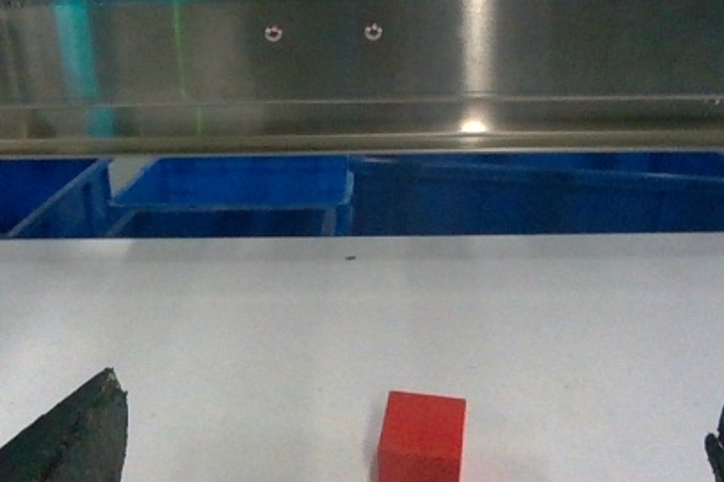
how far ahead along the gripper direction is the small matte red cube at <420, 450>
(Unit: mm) about 141 mm
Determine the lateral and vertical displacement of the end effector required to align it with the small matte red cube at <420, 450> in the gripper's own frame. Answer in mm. 16 mm to the right and 156 mm down
